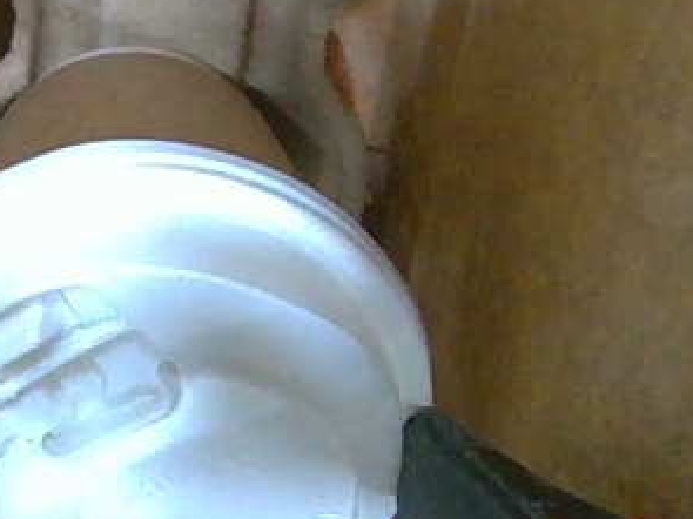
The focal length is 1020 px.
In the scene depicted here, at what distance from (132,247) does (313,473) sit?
0.042m

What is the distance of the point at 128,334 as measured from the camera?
0.420ft

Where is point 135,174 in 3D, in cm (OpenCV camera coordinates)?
(-2.7, -1.1, 12.8)

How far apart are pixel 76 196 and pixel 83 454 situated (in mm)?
35

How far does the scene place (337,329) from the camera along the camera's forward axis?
133 mm

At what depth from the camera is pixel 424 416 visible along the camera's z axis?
138 mm

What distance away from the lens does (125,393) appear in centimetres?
13.1

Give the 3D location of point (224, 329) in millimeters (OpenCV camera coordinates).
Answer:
(-16, 9, 130)

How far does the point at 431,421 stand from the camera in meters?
0.137

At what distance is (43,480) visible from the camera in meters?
0.134

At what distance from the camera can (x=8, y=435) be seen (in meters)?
0.130

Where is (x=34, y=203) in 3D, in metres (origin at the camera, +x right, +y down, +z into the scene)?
(-0.040, -0.007, 0.125)

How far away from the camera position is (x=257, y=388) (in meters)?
0.135

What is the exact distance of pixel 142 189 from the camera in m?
0.128
